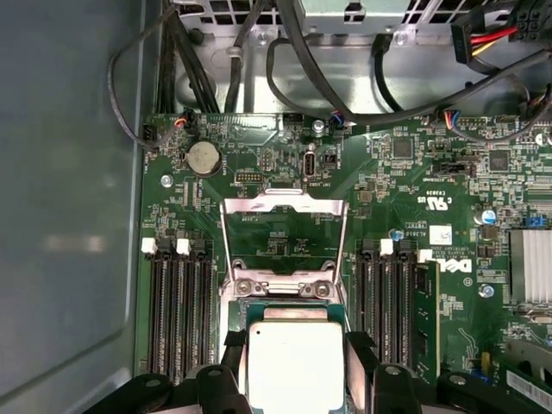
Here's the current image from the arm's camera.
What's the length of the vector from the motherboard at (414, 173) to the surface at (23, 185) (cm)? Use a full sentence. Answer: Measured in 3D, the distance from the motherboard at (414, 173) to the surface at (23, 185) is 19.7 centimeters.
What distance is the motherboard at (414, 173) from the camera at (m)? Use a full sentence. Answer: The motherboard at (414, 173) sits 0.208 meters from the camera.
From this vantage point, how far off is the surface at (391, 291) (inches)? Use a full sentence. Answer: The depth of the surface at (391, 291) is 7.9 inches.
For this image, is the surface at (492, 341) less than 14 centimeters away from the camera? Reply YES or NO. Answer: NO
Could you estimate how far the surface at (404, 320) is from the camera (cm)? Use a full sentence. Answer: The camera is separated from the surface at (404, 320) by 20.0 centimeters.
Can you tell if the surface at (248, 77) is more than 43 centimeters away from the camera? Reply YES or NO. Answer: NO
